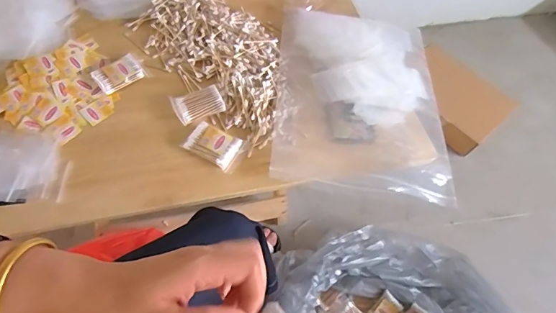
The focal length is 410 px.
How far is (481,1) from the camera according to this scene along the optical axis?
1643 millimetres

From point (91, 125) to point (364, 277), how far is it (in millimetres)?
732

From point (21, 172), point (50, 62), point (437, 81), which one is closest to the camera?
point (21, 172)

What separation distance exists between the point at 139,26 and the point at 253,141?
326 mm

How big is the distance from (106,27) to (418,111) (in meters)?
0.59

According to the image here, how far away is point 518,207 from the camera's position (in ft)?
4.41

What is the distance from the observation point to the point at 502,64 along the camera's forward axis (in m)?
1.61

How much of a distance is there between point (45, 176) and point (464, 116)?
1.24 m

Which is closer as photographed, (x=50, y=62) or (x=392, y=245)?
(x=50, y=62)

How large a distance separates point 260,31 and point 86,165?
0.39 meters

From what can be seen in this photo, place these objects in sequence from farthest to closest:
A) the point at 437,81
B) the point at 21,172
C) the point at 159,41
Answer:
the point at 437,81 > the point at 159,41 > the point at 21,172

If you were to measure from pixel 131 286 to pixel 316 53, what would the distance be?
1.840 feet

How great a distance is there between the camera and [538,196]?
139.1 centimetres

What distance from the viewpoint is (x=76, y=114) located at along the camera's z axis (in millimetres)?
623

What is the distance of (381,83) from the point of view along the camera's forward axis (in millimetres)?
716

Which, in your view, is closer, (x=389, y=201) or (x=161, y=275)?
(x=161, y=275)

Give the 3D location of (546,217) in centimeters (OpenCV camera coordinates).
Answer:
(81.0, 18.0, 135.5)

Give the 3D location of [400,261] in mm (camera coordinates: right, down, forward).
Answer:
(302, 260, 1083)

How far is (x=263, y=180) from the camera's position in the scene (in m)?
0.62

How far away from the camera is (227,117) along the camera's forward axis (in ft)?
2.18

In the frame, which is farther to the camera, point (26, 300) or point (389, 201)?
point (389, 201)

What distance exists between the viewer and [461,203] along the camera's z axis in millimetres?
1292

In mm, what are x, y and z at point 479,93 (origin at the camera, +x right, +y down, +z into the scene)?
(644, -208, 1377)
